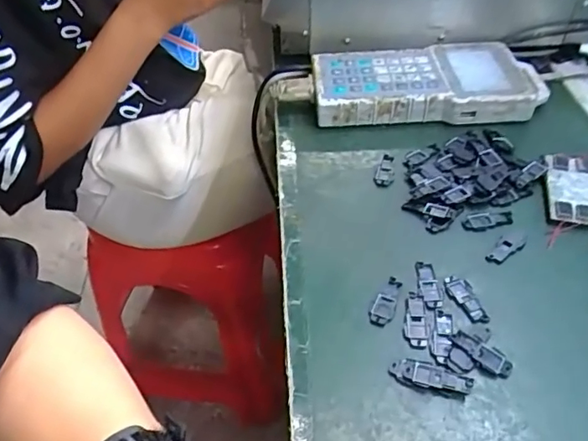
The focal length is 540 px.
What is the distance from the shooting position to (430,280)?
15.08 inches

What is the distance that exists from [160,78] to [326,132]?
30.0 centimetres

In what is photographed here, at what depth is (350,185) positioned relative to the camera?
45.8 centimetres

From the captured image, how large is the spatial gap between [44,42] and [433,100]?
1.374ft

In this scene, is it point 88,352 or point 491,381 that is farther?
point 491,381

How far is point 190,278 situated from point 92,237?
0.523 ft

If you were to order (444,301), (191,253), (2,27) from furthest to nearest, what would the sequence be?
(191,253)
(2,27)
(444,301)

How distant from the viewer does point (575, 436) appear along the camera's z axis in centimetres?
30.6

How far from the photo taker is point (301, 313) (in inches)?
14.60

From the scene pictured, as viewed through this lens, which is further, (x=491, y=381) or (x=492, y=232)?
(x=492, y=232)

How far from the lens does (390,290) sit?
14.87 inches

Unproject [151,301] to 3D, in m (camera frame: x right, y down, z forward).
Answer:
(-0.312, 0.177, 1.187)

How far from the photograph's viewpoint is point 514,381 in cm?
33.0

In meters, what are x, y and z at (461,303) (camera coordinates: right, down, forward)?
(0.114, 0.057, 0.370)

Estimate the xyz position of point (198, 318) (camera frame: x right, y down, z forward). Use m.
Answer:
(-0.205, 0.209, 1.161)

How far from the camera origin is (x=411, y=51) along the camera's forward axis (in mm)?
554

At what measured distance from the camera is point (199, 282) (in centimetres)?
84.0

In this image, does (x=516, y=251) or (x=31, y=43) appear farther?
(x=31, y=43)

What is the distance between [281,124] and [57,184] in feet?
1.06

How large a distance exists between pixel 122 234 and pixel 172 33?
0.29 m

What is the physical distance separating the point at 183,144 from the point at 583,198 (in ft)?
1.48

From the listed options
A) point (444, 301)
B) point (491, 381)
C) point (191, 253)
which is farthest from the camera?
point (191, 253)

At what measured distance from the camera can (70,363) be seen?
28.5cm
